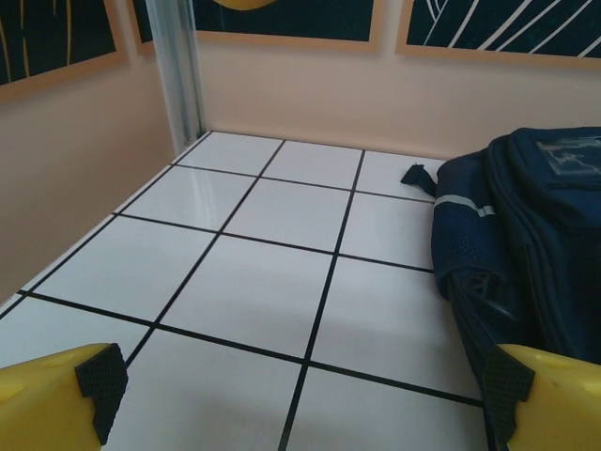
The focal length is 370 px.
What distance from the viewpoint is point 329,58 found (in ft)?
1.416

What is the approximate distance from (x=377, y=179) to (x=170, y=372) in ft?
0.898

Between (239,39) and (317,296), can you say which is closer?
(317,296)

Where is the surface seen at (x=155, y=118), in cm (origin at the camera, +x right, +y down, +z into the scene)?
(-17.0, -12.9, 44.0)

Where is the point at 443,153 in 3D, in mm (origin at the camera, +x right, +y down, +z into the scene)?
(174, -89, 445)

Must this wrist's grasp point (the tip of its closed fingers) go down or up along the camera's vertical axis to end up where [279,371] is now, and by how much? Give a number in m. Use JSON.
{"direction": "down", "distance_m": 0.048}

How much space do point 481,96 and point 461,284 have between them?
28.3 cm

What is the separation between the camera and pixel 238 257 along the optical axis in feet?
0.950

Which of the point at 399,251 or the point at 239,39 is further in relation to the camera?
the point at 239,39

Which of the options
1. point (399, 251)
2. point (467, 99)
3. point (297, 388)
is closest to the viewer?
point (297, 388)

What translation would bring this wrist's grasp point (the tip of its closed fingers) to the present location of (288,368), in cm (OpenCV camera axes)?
(-0.7, 4.7, 11.9)

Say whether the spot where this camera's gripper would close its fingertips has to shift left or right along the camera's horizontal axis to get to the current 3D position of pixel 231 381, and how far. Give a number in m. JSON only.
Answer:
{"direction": "left", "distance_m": 0.039}

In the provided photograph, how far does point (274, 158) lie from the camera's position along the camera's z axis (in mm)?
428

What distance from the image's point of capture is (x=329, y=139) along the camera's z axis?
47.7 centimetres

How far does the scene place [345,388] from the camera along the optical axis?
0.668 feet

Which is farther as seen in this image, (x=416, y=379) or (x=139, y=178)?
(x=139, y=178)

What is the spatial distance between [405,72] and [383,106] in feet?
0.142

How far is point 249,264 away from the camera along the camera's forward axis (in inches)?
11.17

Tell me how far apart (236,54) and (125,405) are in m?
0.403

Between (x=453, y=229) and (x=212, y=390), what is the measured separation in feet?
0.611

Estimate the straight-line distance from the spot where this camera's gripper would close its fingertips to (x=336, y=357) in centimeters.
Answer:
13.4

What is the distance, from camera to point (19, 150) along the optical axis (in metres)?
0.288

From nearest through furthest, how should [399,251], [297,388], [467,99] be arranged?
[297,388] → [399,251] → [467,99]

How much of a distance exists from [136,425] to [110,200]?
257 mm

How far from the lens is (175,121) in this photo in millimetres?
472

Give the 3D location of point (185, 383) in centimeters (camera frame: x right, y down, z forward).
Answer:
(-6.3, 8.6, 20.4)

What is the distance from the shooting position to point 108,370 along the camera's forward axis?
87 mm
